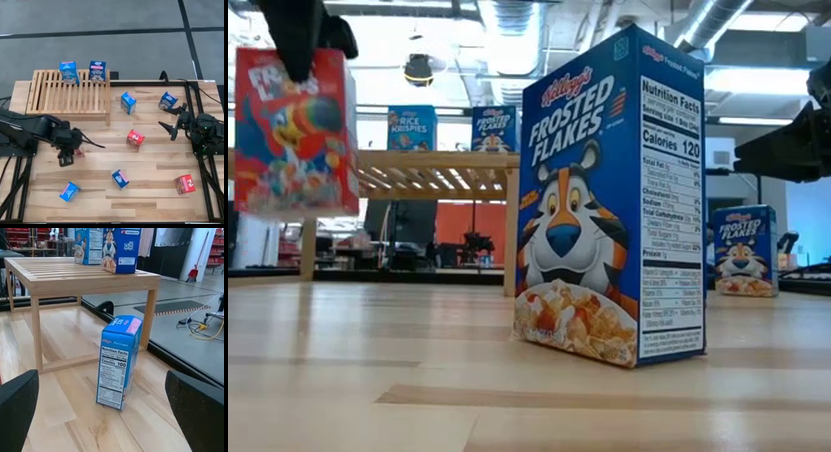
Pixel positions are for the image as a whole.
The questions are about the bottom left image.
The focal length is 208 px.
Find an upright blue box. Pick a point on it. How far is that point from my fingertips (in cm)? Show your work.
Where the fingertips would meet: pixel (103, 380), depth ≈ 10.9 cm
Upright blue box: pixel (120, 361), depth ≈ 27.1 cm
Forward = object depth - fingertip depth = 27.1 - 10.9 = 16.2 cm
Right of the fingertips ≈ 3.8 cm
Down from the fingertips ≈ 0.3 cm
Distance = √(forward² + right² + down²) = √(16.2² + 3.8² + 0.3²) = 16.6 cm
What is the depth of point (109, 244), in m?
0.389
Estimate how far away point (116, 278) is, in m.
0.370
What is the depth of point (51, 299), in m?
0.774
